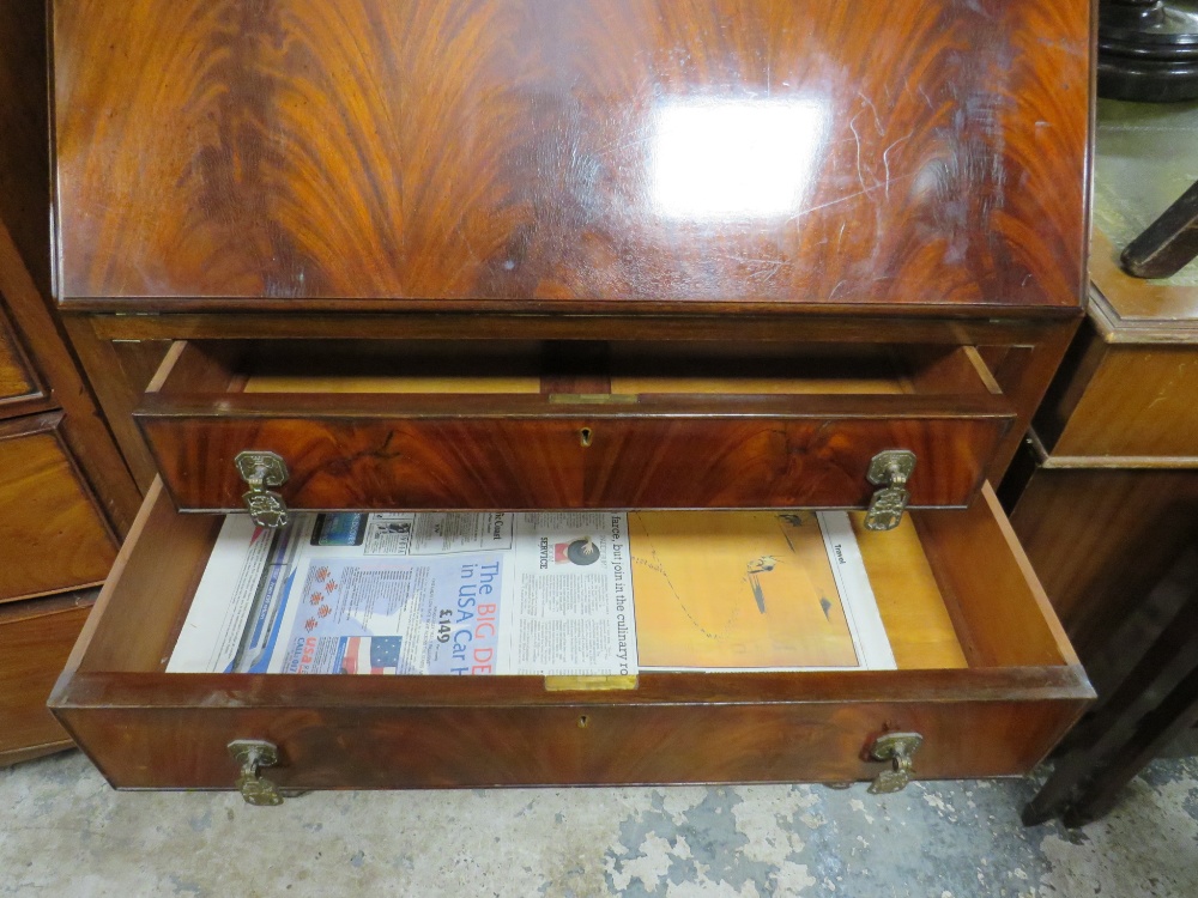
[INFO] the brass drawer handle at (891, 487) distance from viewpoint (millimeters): 827
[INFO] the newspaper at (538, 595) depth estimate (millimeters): 981
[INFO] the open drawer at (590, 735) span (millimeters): 766
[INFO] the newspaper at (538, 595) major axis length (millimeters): 614
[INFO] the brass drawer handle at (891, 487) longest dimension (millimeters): 62
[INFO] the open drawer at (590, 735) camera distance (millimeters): 812
